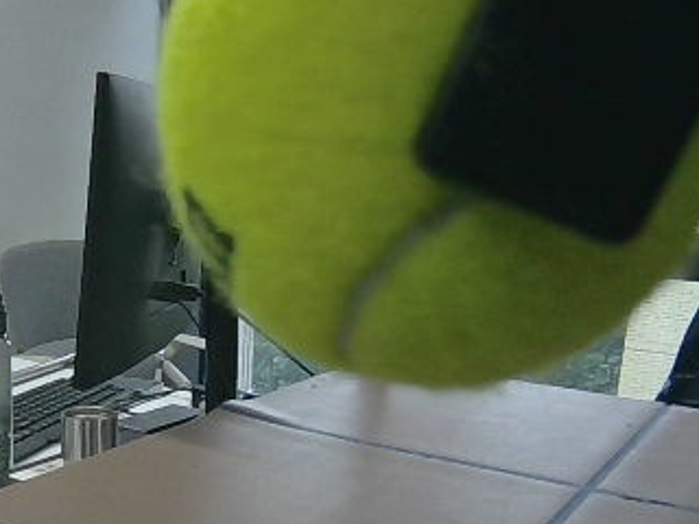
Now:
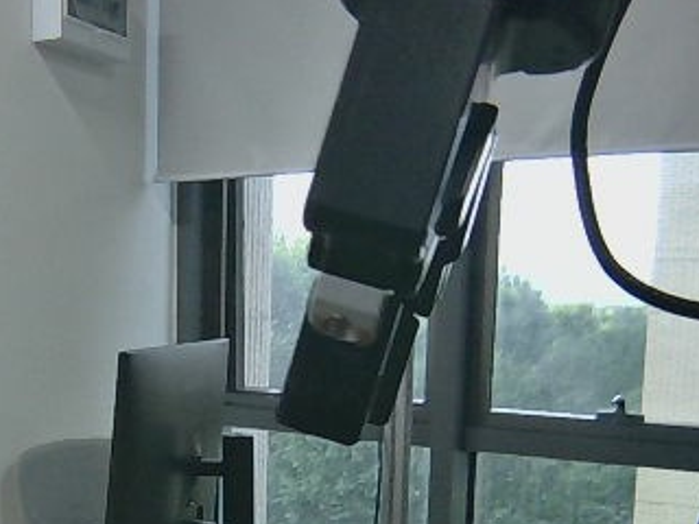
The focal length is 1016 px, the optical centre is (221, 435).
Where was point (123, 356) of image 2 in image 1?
[101, 78]
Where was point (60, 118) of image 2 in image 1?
out of view
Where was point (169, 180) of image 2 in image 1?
out of view
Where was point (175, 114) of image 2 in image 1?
out of view
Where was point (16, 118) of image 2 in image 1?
out of view
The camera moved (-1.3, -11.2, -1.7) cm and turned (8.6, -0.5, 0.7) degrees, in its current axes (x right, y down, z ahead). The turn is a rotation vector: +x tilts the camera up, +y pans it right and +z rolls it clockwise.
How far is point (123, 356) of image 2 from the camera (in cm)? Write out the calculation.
Same point in image 1: (101, 78)
Lens distortion: small
Corrected for the turn = (101, 78) rotated by (-8.6, 0.5, -0.7) degrees = (111, 244)
Disparity in y = 244 - 356 = -112 px
Pixels from centre = 244 - 435 = -191 px
Depth = (focal length · move down - pixels from centre · move ahead) / disparity = (1016 · (-11.2) - (-191) · (-1.7)) / (-112) = (-11379.2 - 324.7) / (-112) = -11703.9 / (-112) = 104.5 cm
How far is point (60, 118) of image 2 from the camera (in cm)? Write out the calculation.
Same point in image 1: out of view, so can't triangulate
Estimated depth ≈ 261.0 cm
